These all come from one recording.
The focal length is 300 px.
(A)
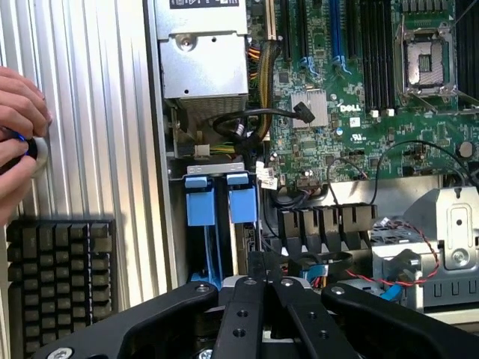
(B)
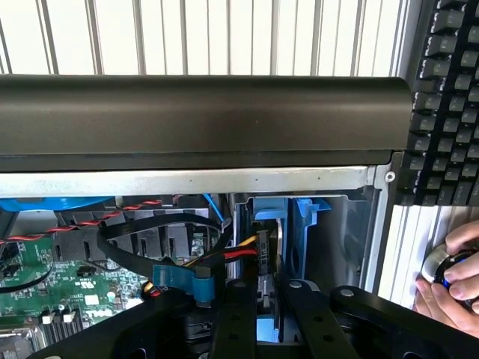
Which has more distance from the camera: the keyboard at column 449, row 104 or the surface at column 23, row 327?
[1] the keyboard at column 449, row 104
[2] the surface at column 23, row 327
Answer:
[2] the surface at column 23, row 327
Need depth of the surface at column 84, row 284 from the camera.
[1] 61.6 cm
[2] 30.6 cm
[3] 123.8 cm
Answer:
[2] 30.6 cm
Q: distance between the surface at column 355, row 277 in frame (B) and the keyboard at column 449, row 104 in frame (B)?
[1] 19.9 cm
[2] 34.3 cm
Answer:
[1] 19.9 cm
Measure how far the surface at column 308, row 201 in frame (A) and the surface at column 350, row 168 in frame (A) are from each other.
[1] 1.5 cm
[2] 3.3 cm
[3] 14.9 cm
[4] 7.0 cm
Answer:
[4] 7.0 cm
